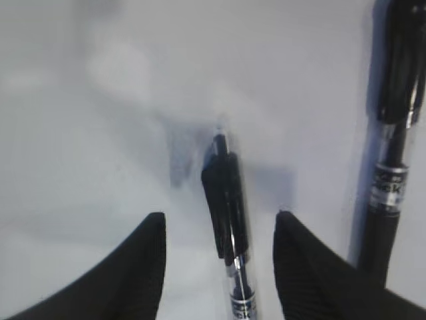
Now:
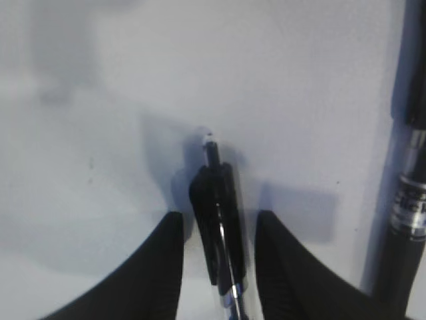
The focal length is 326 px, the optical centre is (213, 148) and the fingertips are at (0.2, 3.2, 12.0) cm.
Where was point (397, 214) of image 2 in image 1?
[374, 194]
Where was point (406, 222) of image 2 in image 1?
[381, 201]
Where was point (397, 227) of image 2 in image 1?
[374, 205]
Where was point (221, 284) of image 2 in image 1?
[227, 256]
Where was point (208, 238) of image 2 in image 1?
[216, 217]
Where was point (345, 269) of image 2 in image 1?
[334, 241]
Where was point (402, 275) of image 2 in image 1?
[381, 245]
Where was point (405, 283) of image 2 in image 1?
[384, 252]
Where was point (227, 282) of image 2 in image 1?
[231, 254]
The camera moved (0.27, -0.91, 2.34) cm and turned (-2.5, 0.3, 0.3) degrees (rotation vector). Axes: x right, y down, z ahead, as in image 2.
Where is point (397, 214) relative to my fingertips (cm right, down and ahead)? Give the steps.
Match in image 1: (374, 194)
Lens distortion: small
Without the rotation = (374, 194) rotated by (2.5, -0.3, -0.3) degrees = (371, 179)
Shift in y = 179 - 214 = -35 px
Pixels from centre = 179 - 148 = 31 px
Depth = (focal length * move down - pixels from centre * move ahead) / shift = (326 * (-0.91) - 31 * 2.34) / (-35) = (-296.66 - 72.54) / (-35) = -369.2 / (-35) = 10.5 cm
Right of the camera = (x - centre x) * depth / focal length = (397 - 213) * 10.5 / 326 = 5.9 cm
Down from the camera = (y - centre y) * depth / focal length = (214 - 148) * 10.5 / 326 = 2.1 cm
From the fingertips = (right, down, depth) - fingertips = (5.9, 2.1, 10.5) - (0.2, 3.2, 12.0) = (5.7, -1.1, -1.5) cm
Between the fingers? no
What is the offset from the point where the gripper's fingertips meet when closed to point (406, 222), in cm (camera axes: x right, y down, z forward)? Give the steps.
Match in image 1: (381, 201)
Lens distortion: small
Without the rotation = (381, 201) rotated by (2.5, -0.3, -0.3) degrees = (378, 186)
Shift in y = 186 - 222 = -36 px
Pixels from centre = 186 - 148 = 38 px
Depth = (focal length * move down - pixels from centre * move ahead) / shift = (326 * (-0.91) - 38 * 2.34) / (-36) = (-296.66 - 88.92) / (-36) = -385.58 / (-36) = 10.7 cm
Right of the camera = (x - centre x) * depth / focal length = (406 - 213) * 10.7 / 326 = 6.3 cm
Down from the camera = (y - centre y) * depth / focal length = (222 - 148) * 10.7 / 326 = 2.4 cm
From the fingertips = (right, down, depth) - fingertips = (6.3, 2.4, 10.7) - (0.2, 3.2, 12.0) = (6.1, -0.8, -1.3) cm
Between the fingers? no
